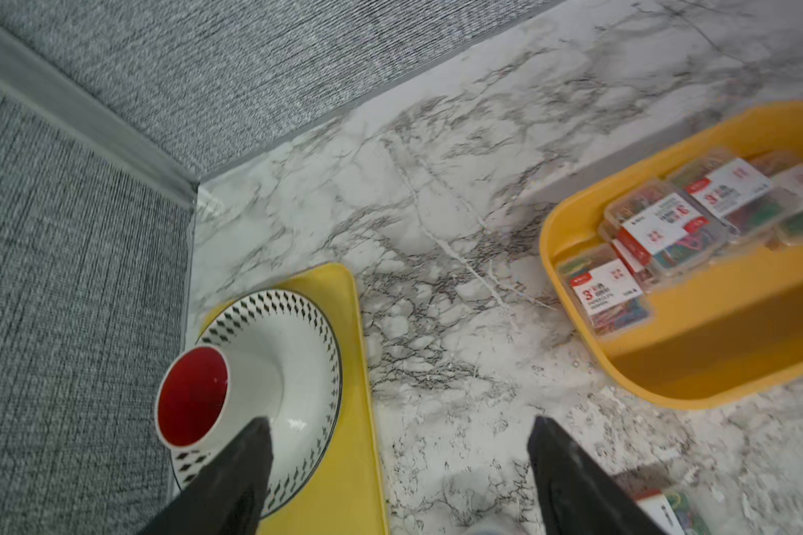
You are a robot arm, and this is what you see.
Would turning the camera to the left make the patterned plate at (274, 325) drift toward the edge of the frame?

No.

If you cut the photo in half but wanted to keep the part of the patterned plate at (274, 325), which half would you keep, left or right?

Left.

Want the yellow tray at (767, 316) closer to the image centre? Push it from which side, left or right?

Right.

